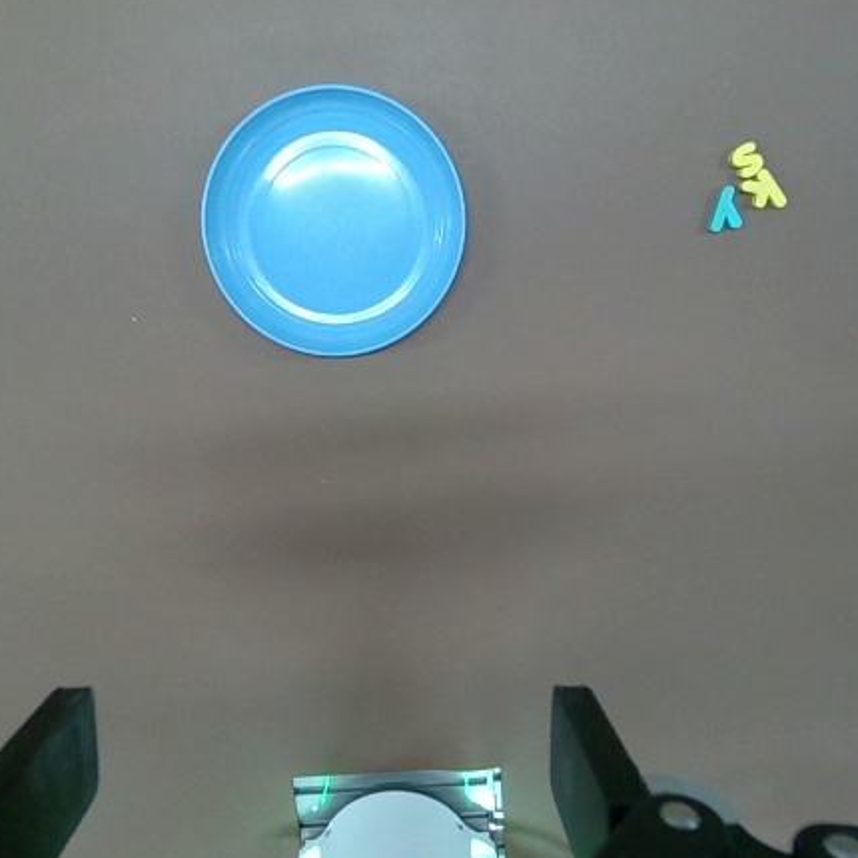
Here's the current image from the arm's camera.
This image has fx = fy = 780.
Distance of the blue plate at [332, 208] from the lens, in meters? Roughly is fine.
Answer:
0.59 m.
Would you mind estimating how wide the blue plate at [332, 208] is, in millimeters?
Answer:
196 mm.
